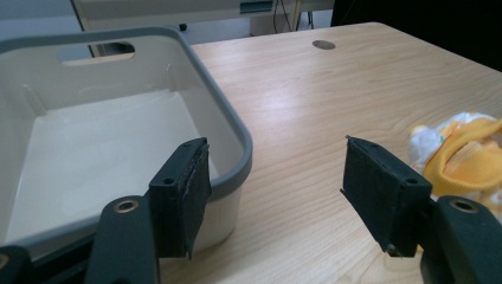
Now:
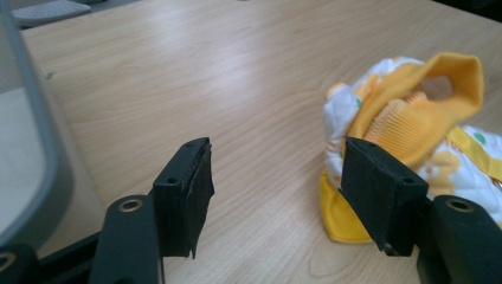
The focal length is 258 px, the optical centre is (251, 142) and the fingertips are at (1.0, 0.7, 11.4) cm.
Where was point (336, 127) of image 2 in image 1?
[421, 155]
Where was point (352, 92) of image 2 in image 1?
[436, 131]
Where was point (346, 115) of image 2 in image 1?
[430, 147]
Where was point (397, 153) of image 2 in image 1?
[473, 179]
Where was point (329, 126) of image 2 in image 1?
[414, 154]
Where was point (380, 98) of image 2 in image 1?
[461, 138]
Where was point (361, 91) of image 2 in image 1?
[444, 132]
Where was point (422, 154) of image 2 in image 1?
[494, 183]
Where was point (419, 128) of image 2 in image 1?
[493, 164]
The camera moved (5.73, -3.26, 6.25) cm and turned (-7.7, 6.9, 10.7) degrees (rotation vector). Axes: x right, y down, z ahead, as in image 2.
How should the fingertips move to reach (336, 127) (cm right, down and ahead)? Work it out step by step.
In image 1: (421, 155)
Lens distortion: small
With the camera's turn undone = (421, 155) rotated by (7.7, -6.9, -10.7) degrees = (377, 93)
Shift in x = 377 − 336 = 41 px
Pixels from centre = 377 − 251 = 126 px
Depth = (focal length × move right − pixels from centre × move ahead) / shift = (258 × 5.73 − 126 × 6.25) / 41 = (1478.34 − 787.5) / 41 = 690.84 / 41 = 16.8 cm
Right of the camera = (x − centre x) × depth / focal length = (336 − 251) × 16.8 / 258 = 5.5 cm
Down from the camera = (y − centre y) × depth / focal length = (127 − 142) × 16.8 / 258 = -1.0 cm
From the fingertips = (right, down, depth) − fingertips = (5.5, -1.0, 16.8) − (1.0, 0.7, 11.4) = (4.5, -1.7, 5.4) cm
Between the fingers? no
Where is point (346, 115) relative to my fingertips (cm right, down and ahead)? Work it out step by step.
In image 1: (430, 147)
Lens distortion: small, but the parallax is too slight for a reliable depth
Estimated depth ≈ 15.8 cm
Right of the camera = (x − centre x) × depth / focal length = (346 − 251) × 15.8 / 258 = 5.8 cm
Down from the camera = (y − centre y) × depth / focal length = (115 − 142) × 15.8 / 258 = -1.7 cm
From the fingertips = (right, down, depth) − fingertips = (5.8, -1.7, 15.8) − (1.0, 0.7, 11.4) = (4.8, -2.4, 4.4) cm
Between the fingers? no
